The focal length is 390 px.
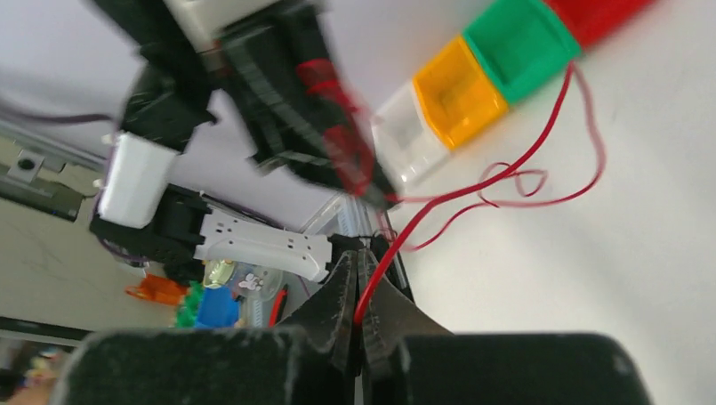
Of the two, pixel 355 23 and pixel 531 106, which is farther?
pixel 355 23

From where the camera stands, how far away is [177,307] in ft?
8.668

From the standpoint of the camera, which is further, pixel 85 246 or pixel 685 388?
pixel 85 246

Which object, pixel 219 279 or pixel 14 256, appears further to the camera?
pixel 14 256

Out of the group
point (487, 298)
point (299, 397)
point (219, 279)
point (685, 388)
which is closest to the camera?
point (299, 397)

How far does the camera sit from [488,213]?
0.588 meters

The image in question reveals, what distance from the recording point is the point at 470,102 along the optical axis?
2.337 feet

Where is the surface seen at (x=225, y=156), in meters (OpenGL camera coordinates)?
(-0.282, 0.098, -0.821)

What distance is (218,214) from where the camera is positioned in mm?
550

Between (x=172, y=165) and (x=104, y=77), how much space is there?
16.76 inches

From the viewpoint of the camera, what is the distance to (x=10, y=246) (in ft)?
7.520

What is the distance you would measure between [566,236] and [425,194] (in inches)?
10.68

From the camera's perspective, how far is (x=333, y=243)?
25.62 inches

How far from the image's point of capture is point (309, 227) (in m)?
0.992

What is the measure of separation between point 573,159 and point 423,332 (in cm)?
53.3

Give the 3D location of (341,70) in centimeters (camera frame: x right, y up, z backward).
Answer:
(-3.2, 25.1, -73.8)

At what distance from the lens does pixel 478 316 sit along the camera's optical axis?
1.745ft

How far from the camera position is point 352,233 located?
83.5 cm

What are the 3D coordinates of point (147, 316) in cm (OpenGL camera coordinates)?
(-142.8, -77.1, -258.2)

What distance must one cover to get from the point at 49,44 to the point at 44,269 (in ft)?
7.665

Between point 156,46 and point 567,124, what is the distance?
1.703ft

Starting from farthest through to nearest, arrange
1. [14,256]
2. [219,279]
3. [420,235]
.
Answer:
[14,256]
[219,279]
[420,235]

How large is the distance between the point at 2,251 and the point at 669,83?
10.149ft
